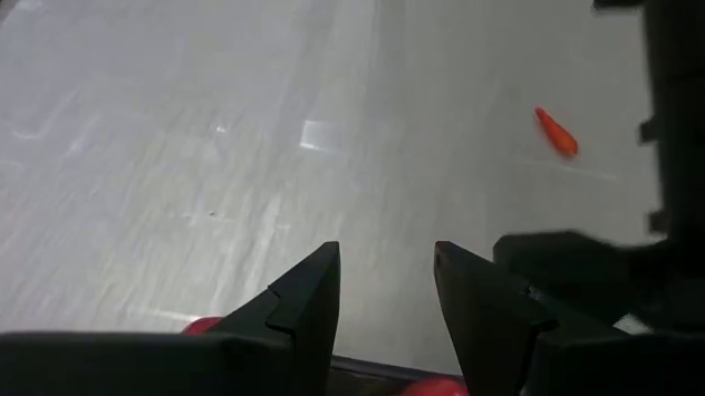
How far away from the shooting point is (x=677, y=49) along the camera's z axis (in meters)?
0.132

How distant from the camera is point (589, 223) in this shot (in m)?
0.324

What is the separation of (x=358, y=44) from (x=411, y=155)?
13.9 centimetres

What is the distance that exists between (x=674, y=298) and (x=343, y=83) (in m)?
0.300

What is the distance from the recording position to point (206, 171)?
11.90 inches

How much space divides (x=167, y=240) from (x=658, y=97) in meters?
0.304

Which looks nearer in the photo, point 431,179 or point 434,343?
point 434,343

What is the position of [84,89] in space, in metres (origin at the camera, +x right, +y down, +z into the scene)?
(-0.238, -0.096, 0.319)

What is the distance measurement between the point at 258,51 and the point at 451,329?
34.1 centimetres

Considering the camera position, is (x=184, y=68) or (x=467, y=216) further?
(x=184, y=68)

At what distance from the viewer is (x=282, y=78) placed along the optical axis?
0.349 metres

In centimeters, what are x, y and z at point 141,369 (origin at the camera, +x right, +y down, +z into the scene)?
(-2.1, 1.7, 3.5)

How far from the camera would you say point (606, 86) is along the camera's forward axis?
39.5 cm

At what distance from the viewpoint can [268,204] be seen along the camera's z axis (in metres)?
0.297

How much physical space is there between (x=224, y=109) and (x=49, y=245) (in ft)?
0.557

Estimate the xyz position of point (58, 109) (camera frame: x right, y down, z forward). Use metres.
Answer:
(-0.252, -0.076, 0.309)

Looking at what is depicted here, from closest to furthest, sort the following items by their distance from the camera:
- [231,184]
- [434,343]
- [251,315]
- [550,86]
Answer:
[251,315]
[434,343]
[231,184]
[550,86]

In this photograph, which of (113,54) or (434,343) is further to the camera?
(113,54)

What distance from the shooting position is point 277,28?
14.72 inches

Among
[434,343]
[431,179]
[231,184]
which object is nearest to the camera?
[434,343]

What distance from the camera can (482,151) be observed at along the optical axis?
34.2 centimetres

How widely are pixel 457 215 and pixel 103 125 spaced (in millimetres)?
314

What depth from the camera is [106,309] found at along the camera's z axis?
0.826ft
